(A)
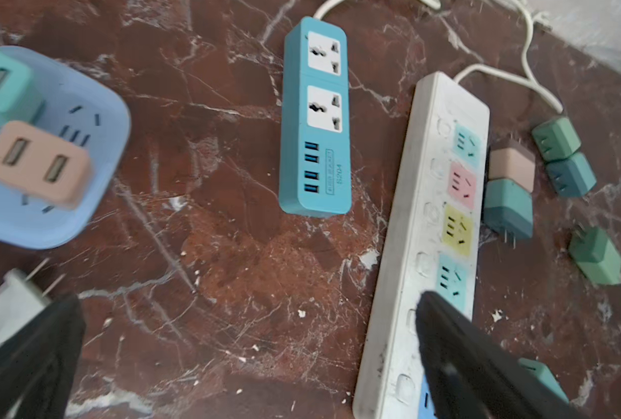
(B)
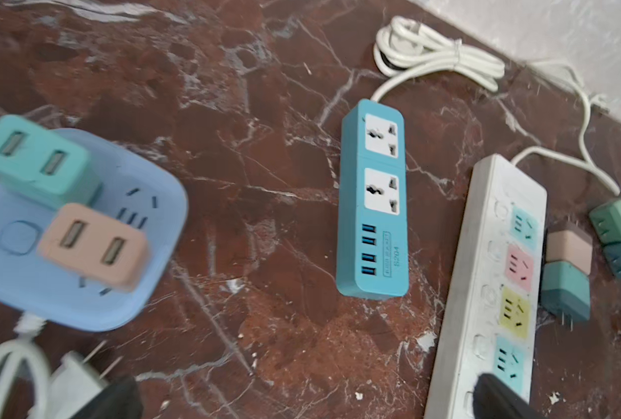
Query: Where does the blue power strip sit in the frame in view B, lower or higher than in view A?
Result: Lower.
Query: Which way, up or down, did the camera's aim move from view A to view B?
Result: Up.
